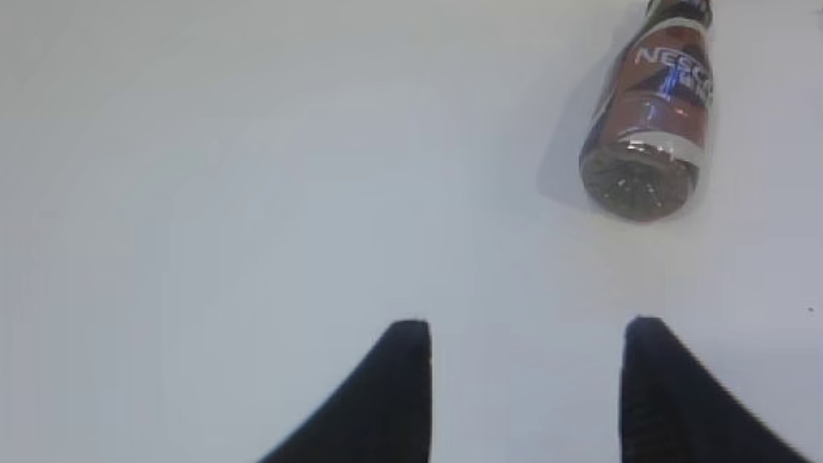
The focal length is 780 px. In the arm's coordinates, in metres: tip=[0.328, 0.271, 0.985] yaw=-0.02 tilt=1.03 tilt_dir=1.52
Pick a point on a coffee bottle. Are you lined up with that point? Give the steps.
Coffee bottle: pixel (653, 102)
Going straight down, the gripper lands: below the image
Gap right in the image ≈ 0.071 m
Gap up in the image ≈ 0.206 m
Image right, in the arm's axes = (cos(yaw), sin(yaw)) = (cos(-0.02), sin(-0.02)) = (1.000, -0.020)
Image up, in the arm's axes = (-sin(yaw), cos(yaw)) = (0.020, 1.000)
Move = gap right × image right + gap up × image up = 0.071 × (1.000, -0.020) + 0.206 × (0.020, 1.000) = (0.075, 0.205) m
Goal = tip + move = (0.328, 0.271) + (0.075, 0.205) = (0.403, 0.476) m
Length of the move = √(0.075² + 0.205²) = 0.218 m
Lined up (within 0.02 m)? 0.218 ≥ 0.02, so no
